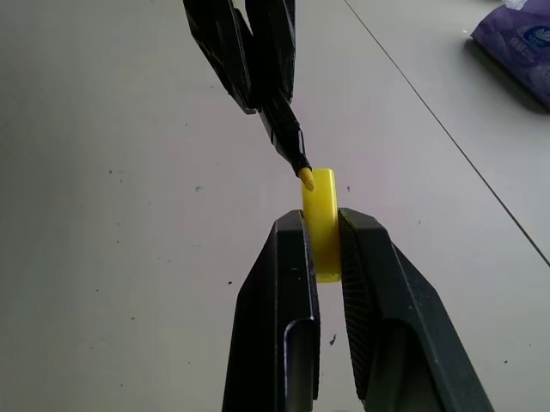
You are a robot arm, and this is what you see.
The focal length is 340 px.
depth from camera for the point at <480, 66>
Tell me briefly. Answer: Around 0.371m.
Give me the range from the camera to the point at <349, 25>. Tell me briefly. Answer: About 0.383m.
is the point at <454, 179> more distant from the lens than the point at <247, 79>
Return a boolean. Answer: True
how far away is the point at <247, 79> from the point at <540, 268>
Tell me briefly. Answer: I'd say 0.237m.
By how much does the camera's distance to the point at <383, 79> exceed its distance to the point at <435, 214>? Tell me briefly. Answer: Around 0.090m, I think.
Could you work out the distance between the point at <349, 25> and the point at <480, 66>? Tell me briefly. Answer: It's about 0.152m.
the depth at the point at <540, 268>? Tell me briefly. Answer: About 0.228m from the camera.
